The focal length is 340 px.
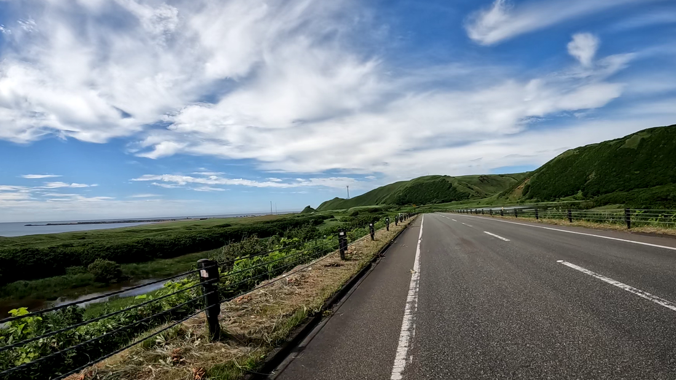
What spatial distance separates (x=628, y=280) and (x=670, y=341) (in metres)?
3.10

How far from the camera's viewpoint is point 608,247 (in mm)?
10161

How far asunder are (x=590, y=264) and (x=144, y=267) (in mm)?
39172

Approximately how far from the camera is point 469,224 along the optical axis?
97.4 feet

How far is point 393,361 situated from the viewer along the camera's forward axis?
3.70m

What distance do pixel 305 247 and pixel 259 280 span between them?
6.12 meters

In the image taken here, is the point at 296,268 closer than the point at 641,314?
No

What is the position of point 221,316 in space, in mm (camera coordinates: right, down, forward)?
(-1960, 2135, 5731)

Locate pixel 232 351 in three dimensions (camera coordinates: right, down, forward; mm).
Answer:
(-1340, 2060, 4330)

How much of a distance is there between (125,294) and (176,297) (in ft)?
80.5

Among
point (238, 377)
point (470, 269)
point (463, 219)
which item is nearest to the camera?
point (238, 377)

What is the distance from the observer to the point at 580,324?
13.5 feet

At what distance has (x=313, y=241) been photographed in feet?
60.7

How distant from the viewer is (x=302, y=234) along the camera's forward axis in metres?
37.3

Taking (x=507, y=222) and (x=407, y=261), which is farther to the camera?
(x=507, y=222)

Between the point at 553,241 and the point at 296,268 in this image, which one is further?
the point at 553,241

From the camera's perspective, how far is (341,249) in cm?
1197

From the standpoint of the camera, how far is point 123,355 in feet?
14.3

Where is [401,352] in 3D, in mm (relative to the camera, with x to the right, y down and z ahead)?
(748, 1908, 3941)

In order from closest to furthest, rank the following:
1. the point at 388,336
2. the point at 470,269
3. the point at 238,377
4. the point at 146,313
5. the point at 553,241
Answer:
the point at 238,377 < the point at 388,336 < the point at 146,313 < the point at 470,269 < the point at 553,241

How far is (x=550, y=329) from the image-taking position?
4.08 m

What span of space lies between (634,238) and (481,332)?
12.0m

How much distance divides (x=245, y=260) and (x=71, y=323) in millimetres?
4526
